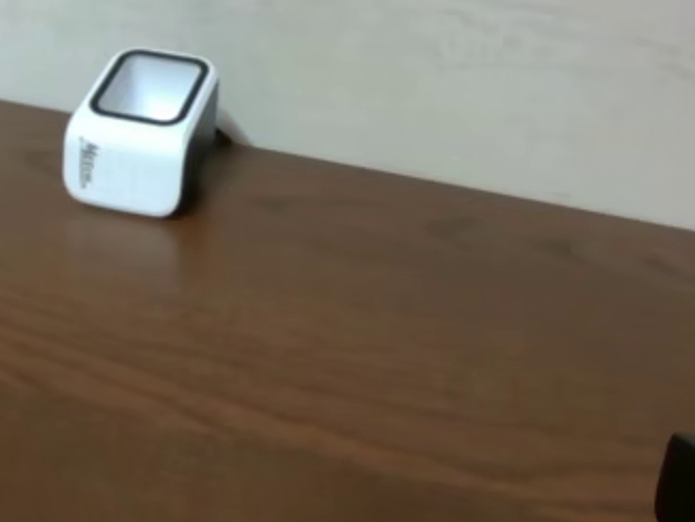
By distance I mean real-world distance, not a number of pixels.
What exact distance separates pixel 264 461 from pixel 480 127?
14.30 inches

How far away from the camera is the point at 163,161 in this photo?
0.461m

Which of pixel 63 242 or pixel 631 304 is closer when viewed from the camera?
pixel 63 242

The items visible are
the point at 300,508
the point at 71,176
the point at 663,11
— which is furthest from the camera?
the point at 663,11

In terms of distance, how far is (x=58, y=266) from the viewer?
419mm

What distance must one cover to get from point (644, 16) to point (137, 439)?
458 millimetres

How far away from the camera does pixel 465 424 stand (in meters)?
0.357

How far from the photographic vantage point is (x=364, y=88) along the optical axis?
0.579 metres

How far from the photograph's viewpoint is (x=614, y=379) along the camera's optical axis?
409mm

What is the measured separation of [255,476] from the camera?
30.7 cm

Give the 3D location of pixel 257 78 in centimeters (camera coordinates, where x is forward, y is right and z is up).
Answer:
(58.6, -7.7, 15.5)

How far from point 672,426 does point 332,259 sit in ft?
0.735

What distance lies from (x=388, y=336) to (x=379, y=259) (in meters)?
0.087

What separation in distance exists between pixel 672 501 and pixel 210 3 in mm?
547

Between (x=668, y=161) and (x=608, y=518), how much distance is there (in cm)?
34.8

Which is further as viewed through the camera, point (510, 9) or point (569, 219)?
point (569, 219)

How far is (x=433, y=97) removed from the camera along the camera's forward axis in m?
0.574

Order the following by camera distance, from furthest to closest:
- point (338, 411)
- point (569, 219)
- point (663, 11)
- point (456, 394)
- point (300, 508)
point (569, 219) → point (663, 11) → point (456, 394) → point (338, 411) → point (300, 508)

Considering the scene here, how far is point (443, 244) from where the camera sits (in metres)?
0.518

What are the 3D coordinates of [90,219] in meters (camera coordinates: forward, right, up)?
(0.472, -0.180, 0.029)

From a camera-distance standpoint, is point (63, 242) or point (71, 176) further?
point (71, 176)

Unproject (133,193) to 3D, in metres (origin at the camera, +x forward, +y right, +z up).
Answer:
(0.475, -0.150, 0.047)

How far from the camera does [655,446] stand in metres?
0.366
